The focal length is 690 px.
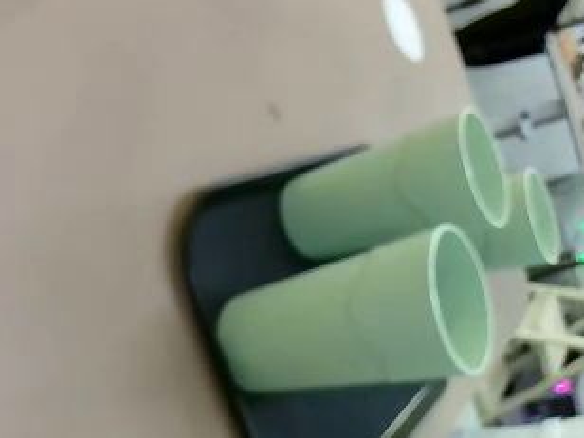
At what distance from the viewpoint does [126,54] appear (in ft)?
1.449

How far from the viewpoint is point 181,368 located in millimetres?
411

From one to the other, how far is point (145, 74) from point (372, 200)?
18.0cm

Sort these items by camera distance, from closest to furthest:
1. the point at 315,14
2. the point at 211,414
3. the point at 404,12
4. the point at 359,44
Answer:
the point at 211,414 < the point at 315,14 < the point at 359,44 < the point at 404,12

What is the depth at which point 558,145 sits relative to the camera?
2.891m

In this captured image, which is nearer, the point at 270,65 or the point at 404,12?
the point at 270,65

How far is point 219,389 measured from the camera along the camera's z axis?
0.434 m

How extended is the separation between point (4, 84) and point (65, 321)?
13.4cm

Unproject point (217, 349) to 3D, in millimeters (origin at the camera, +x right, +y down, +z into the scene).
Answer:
(-48, 82, 430)

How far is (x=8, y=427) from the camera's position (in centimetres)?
30.5

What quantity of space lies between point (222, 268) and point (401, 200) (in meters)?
0.130

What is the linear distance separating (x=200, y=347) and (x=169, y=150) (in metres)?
0.131

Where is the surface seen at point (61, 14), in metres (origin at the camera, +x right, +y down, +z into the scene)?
(-0.143, -0.129, 0.403)

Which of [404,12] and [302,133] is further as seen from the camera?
[404,12]

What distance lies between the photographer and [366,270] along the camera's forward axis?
0.383m

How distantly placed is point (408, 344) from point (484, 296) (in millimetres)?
84

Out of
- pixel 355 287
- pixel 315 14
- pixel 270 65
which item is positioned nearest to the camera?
pixel 355 287

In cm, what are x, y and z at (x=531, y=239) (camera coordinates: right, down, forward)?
(20.0, 1.5, 55.6)

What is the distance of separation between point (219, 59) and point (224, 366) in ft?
0.777

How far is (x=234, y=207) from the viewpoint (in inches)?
19.49

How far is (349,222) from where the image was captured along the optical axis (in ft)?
1.651

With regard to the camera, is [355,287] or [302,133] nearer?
[355,287]

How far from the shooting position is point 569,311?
219.0 centimetres
